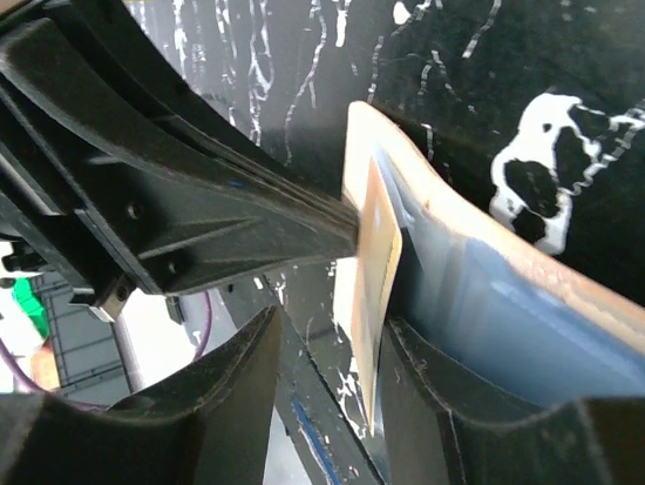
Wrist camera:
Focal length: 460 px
1. Give me the difference in range between point (x=318, y=29) and point (x=470, y=390), the first being farther. Measure in cm.
9.1 cm
2. What's the 3D distance point (x=318, y=29) to point (x=523, y=315) (cm)?
12.4 cm
3. Taking 30 cm as the threshold, is point (x=90, y=268) beyond it from the camera? Answer yes or no.
No
4. Find the depth of point (x=515, y=445). Measure in cm.
4.3 cm
5. how far away is point (x=523, y=315) from the camera in this shot
Measure in cm.
11.0 cm
6. Work out whether point (x=46, y=303) or point (x=26, y=190) is the more distant one.
Point (x=46, y=303)
